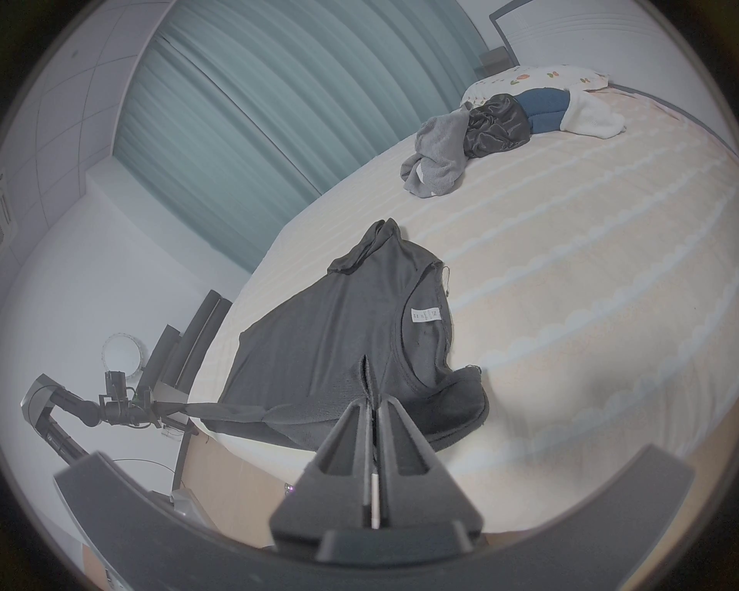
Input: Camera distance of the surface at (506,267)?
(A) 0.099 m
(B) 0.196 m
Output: B
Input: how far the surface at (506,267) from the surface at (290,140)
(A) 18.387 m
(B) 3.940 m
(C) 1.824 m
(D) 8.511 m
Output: C
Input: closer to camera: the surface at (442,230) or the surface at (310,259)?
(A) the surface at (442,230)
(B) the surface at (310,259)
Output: A
